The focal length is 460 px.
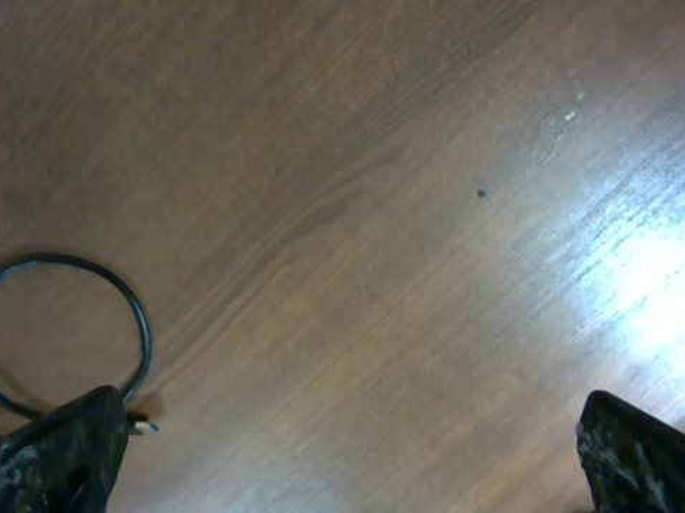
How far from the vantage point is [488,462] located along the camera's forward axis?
0.354m

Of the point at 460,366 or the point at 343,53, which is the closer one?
the point at 343,53

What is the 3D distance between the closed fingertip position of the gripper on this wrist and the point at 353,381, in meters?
0.249

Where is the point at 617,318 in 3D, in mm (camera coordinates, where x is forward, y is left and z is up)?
(327, -198, -45)

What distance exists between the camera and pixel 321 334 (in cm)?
32.9

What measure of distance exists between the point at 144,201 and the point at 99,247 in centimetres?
4.6

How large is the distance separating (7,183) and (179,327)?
0.145 metres

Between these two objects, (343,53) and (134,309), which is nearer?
(343,53)

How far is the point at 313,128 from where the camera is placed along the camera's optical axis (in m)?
0.298

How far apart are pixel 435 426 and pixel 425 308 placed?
9.5cm

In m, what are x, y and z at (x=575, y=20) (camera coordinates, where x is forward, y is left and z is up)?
(0.283, -0.146, 0.147)

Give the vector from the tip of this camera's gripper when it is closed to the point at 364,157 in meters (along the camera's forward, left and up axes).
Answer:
(0.207, -0.013, 0.099)

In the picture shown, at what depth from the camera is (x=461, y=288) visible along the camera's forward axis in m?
0.322

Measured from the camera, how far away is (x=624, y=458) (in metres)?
0.079

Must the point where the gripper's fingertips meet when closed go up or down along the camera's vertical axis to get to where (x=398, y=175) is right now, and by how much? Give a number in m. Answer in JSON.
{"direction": "up", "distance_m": 0.087}

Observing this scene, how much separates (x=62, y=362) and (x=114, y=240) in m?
0.101

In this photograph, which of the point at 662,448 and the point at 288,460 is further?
the point at 288,460

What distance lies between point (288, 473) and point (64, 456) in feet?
1.010

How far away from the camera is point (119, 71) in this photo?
29.0cm

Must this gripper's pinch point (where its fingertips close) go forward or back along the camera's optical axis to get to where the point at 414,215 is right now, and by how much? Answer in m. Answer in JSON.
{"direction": "forward", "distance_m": 0.215}

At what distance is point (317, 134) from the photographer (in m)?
0.298

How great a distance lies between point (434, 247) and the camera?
12.40 inches

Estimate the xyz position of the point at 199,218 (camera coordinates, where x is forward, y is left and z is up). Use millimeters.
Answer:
(310, 95, 25)

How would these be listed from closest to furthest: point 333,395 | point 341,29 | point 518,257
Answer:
point 341,29 < point 518,257 < point 333,395

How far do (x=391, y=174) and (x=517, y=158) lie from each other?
3.28 inches

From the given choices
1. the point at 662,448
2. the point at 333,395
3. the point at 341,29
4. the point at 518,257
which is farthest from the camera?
the point at 333,395

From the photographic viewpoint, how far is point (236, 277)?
1.048ft
